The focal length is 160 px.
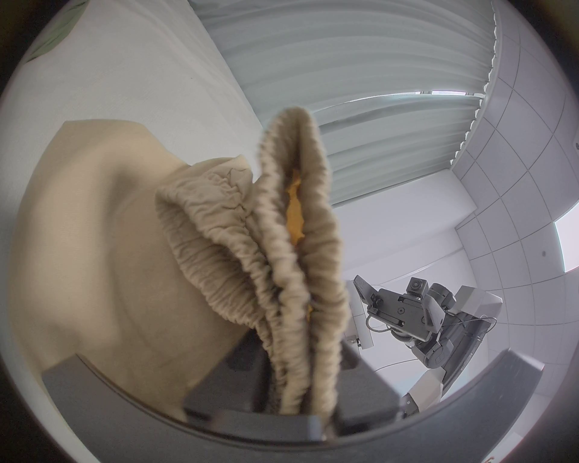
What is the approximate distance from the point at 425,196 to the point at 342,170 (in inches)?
56.08

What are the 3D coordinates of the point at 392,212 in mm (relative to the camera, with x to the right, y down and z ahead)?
(1404, -269, 1881)

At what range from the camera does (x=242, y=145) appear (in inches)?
16.23

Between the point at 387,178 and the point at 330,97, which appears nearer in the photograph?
the point at 330,97

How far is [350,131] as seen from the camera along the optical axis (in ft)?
3.672

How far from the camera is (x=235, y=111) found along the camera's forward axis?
0.442m

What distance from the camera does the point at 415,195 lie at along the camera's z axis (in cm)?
182.3

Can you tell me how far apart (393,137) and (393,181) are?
0.776 metres

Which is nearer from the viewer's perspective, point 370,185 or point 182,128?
point 182,128

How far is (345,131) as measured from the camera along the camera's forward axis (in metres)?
1.116

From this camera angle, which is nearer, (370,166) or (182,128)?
(182,128)

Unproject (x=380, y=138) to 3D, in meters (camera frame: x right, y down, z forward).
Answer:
(0.856, -0.877, 1.199)

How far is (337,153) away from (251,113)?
901 mm

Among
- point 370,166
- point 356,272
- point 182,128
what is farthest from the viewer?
point 356,272

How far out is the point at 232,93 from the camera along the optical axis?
18.96 inches

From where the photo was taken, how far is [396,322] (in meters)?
0.181

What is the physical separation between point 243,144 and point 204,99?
0.578ft

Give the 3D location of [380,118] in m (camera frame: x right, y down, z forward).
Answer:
(0.764, -0.948, 1.015)

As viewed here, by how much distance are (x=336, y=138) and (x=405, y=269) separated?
2264 mm

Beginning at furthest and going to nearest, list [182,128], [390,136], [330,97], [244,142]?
[390,136] > [330,97] > [244,142] > [182,128]

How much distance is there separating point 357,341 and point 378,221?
171.5cm

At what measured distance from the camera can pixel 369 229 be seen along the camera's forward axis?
6.332 ft

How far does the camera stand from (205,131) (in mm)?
236
